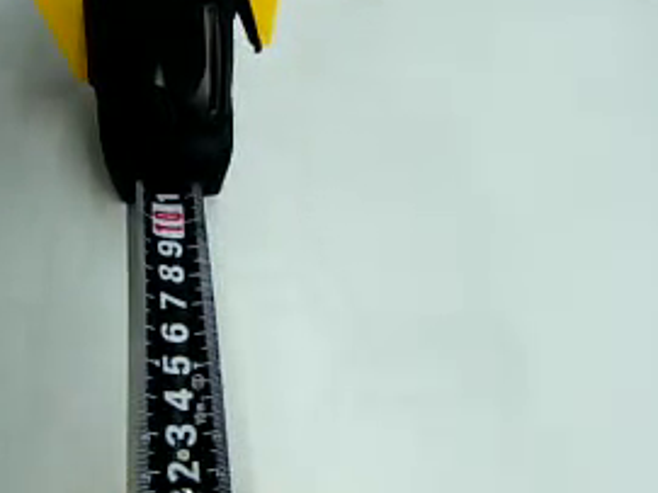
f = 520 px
Quick one: depth of point (593,37)? Answer in a sentence.
Answer:
That's 34.8 centimetres.
Compute the depth of the blade near (173,370) in camera coordinates. Tell me briefly.
Answer:
About 12.9 centimetres.
What's the distance to point (608,270) from the camera position? Tell me briefly.
Answer:
Estimated at 20.2 centimetres.
what is distance of point (435,338) to the camera
Tell me briefly.
Answer:
Close to 16.4 centimetres.
what is distance of point (251,474) to the camera
Answer in a sentence.
Answer:
It's 12.7 centimetres away.
Can you tell how far point (275,176) is from the camera? Answer in a sentence.
Answer:
The camera is 18.9 centimetres from point (275,176).
Relative to the camera, is point (23,394) nearer than point (532,331)? Write 1 for yes and 0 for no.
Answer:
1
